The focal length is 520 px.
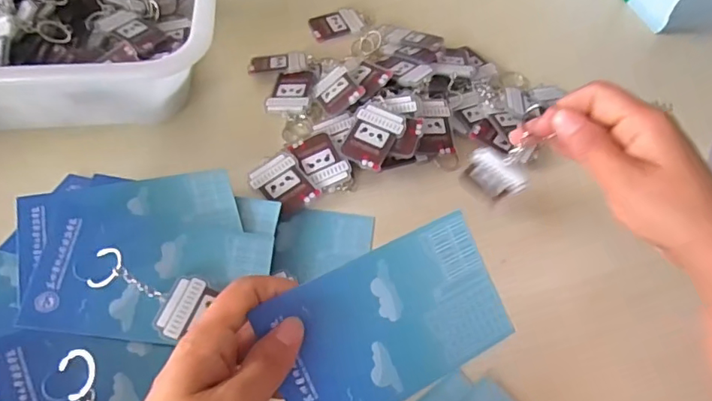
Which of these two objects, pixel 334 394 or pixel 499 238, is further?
pixel 499 238

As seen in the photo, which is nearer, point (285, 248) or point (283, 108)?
point (285, 248)

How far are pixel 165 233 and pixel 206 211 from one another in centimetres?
3.2

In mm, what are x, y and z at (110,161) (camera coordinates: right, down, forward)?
(-203, -32, 435)

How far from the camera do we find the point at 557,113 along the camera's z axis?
0.994 feet

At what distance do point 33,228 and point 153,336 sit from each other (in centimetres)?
10.8

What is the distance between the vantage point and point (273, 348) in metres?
0.245

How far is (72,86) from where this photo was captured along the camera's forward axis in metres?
0.382

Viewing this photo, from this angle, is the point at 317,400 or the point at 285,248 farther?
the point at 285,248

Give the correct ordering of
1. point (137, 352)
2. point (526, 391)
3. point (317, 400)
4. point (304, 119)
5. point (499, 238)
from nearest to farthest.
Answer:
point (317, 400)
point (137, 352)
point (526, 391)
point (499, 238)
point (304, 119)

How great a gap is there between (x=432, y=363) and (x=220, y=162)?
276mm

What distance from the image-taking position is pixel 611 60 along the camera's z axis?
620mm

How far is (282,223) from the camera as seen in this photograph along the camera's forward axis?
15.03 inches

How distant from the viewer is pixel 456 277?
29.5 cm

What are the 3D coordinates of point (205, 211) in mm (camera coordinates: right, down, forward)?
(-105, 8, 364)

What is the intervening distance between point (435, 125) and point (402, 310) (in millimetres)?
197

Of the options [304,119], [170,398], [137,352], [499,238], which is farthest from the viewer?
[304,119]

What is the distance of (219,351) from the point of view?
9.22 inches

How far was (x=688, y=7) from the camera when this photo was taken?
1.719 feet

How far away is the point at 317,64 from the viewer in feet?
1.599

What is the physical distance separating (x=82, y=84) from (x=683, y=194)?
0.390 m

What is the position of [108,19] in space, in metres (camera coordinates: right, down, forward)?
(-0.221, -0.162, 0.474)

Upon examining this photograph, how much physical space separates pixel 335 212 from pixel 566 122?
0.570 ft
